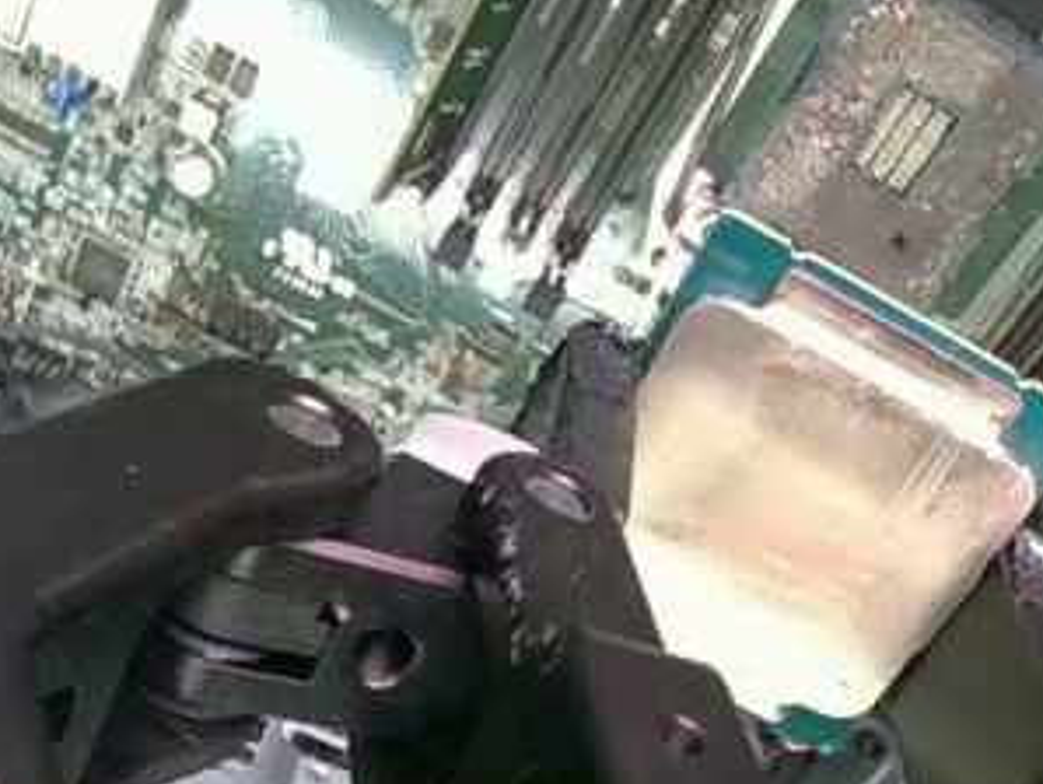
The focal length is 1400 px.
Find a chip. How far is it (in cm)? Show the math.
Pixel: (929, 103)
Endpoints: (805, 70), (1005, 198)
Size in pixels = √((1005 - 805)² + (198 - 70)²) = 237 px
Real size ≈ 4.9 cm
Distance from the camera = focal length × real size / size in pixels = 1400 × 4.9 / 237 = 28.9 cm
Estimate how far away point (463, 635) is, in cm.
10.6
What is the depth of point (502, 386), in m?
0.313
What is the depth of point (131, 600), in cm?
8.4
